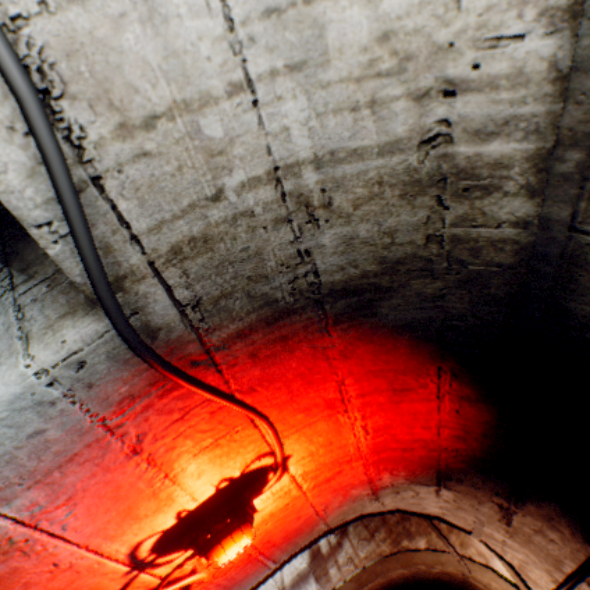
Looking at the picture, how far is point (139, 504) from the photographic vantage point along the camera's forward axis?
1.45m

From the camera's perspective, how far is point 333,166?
35.3 inches

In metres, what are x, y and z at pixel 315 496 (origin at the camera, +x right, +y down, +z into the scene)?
(0.08, 0.96, 2.22)

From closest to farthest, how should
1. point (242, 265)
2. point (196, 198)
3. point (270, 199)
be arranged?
point (196, 198)
point (270, 199)
point (242, 265)

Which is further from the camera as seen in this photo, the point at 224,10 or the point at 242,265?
the point at 242,265

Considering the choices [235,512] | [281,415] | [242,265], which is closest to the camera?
[242,265]

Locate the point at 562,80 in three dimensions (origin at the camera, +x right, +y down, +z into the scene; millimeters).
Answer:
(408, -333, 718)

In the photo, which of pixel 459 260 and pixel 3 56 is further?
pixel 459 260

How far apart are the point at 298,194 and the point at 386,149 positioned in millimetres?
192

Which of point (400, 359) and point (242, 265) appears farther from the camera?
point (400, 359)

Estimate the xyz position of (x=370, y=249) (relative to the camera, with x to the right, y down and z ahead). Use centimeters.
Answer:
(17, -11, 108)

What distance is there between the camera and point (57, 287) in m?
1.04

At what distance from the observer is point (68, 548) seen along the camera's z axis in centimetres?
136

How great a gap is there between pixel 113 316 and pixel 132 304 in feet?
0.21

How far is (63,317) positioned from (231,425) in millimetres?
705

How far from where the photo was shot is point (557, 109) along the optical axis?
2.48 feet

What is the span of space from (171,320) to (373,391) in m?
0.86

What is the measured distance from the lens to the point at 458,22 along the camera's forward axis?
685mm

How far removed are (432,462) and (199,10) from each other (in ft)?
6.77

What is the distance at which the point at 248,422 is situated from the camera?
152cm

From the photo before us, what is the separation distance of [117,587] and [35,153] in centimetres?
168

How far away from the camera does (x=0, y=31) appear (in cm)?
54

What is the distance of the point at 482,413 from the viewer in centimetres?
166
